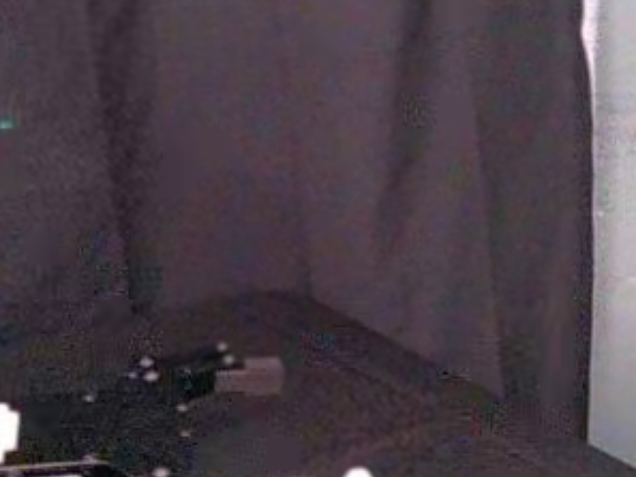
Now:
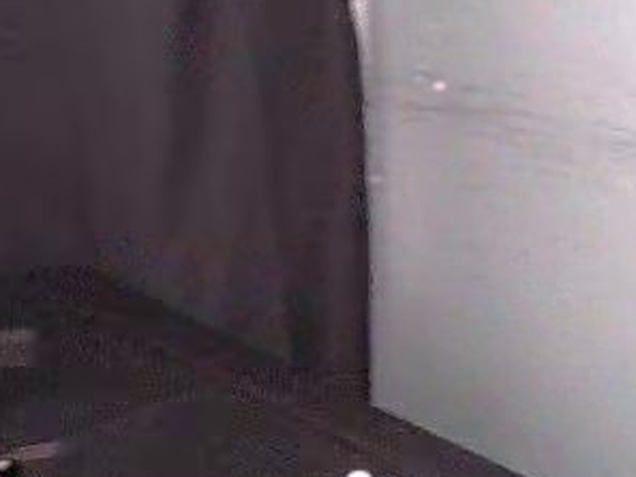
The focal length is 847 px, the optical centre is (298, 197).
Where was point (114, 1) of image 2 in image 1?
[336, 27]
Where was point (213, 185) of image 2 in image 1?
[426, 212]
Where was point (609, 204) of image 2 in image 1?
out of view
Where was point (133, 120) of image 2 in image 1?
[350, 146]
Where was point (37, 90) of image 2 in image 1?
[259, 115]
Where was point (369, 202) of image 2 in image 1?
[590, 234]
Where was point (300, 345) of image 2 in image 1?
[511, 380]
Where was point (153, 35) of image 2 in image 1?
[373, 60]
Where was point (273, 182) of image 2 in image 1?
[488, 211]
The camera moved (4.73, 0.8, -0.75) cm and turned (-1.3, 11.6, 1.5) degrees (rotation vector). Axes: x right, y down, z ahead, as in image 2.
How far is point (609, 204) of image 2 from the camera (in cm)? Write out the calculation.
In image 1: out of view, so can't triangulate
Depth by eye: about 76.9 cm
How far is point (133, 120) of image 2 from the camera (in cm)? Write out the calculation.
In image 1: (350, 146)
Lens distortion: small
With the camera's turn undone = (350, 146) rotated by (1.3, -11.6, -1.5) degrees = (176, 127)
Parallax in x = 176 - 133 = 43 px
Pixels from centre = 176 - 298 = -122 px
Depth = (focal length * move right - pixels from centre * move ahead) / parallax = (847 * 4.73 - (-122) * (-0.75)) / 43 = (4006.31 - 91.5) / 43 = 3914.81 / 43 = 91.0 cm
